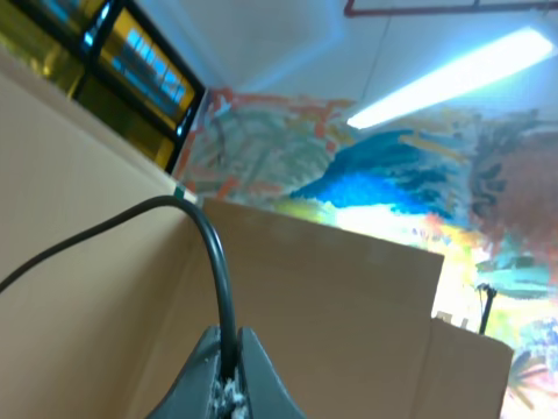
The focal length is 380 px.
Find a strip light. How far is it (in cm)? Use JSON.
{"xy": [523, 48], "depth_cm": 168.4}
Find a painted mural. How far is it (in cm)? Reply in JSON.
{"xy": [471, 184], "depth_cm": 237.4}
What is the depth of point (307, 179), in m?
2.898
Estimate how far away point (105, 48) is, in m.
2.813
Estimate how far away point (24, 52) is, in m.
2.442
